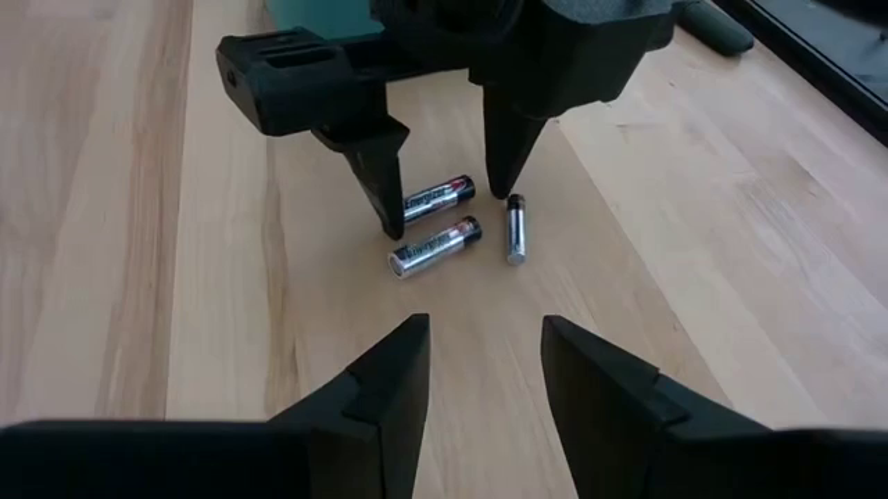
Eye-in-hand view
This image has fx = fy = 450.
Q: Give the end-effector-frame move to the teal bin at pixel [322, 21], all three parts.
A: Reaching the teal bin means the fingers travel 91 millimeters left, 94 millimeters up and 221 millimeters forward.
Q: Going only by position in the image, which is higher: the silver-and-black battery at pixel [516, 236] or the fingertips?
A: The silver-and-black battery at pixel [516, 236] is higher in the image.
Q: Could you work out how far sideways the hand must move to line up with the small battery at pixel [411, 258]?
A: Measured left/right from the fingertips, the small battery at pixel [411, 258] sits 28 millimeters left.
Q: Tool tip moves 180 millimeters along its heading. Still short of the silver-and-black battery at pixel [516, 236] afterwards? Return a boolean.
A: false
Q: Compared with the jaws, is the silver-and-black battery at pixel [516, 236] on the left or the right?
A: Aligning the TCP with the silver-and-black battery at pixel [516, 236] requires a shift to the right.
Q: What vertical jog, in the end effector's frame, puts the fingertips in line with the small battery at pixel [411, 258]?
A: The TCP, moving up or down in the gripper frame to center on the small battery at pixel [411, 258], needs to go 24 millimeters down.
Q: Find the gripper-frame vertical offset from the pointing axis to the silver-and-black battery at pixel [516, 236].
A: The TCP, moving up or down in the end effector's frame to center on the silver-and-black battery at pixel [516, 236], needs to go 20 millimeters down.
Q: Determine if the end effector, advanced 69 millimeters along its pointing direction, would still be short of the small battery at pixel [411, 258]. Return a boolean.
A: true
